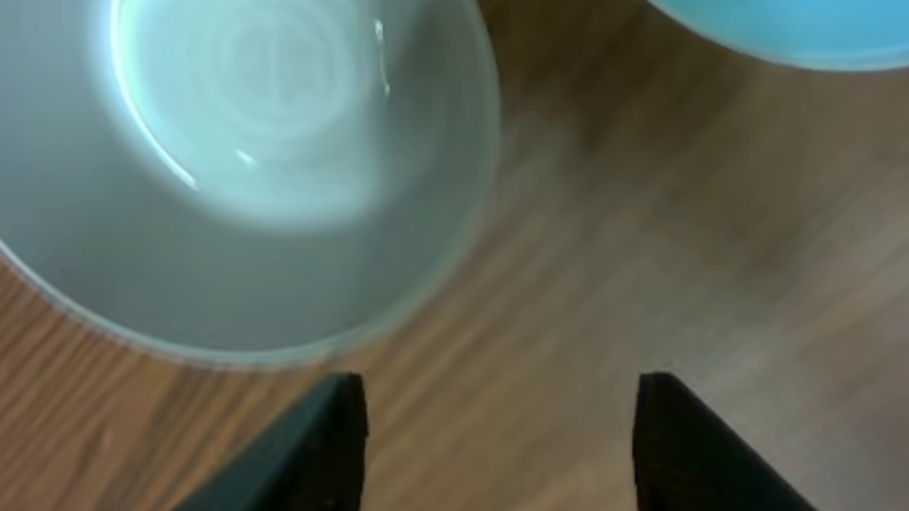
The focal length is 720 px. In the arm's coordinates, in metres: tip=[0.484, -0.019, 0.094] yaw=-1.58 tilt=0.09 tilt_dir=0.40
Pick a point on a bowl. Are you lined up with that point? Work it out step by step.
Bowl: at (206, 78)
Going straight down, the gripper lands at: (502, 155)
Gap right in the image ~ -0.078 m
Gap up in the image ~ 0.019 m
Image right, in the arm's axes = (cos(yaw), sin(yaw)) = (cos(-1.58), sin(-1.58)) = (-0.009, -1.000)
Image up, in the arm's axes = (-sin(yaw), cos(yaw)) = (1.000, -0.009)
Move = gap right * image right + gap up * image up = -0.078 * (-0.009, -1.000) + 0.019 * (1.000, -0.009) = (0.020, 0.078) m
Goal = tip + move = (0.484, -0.019) + (0.020, 0.078) = (0.504, 0.059) m
Distance to move = sqrt(0.020**2 + 0.078**2) = 0.081 m
Lined up (within 0.02 m)? 0.081 >= 0.02, so no
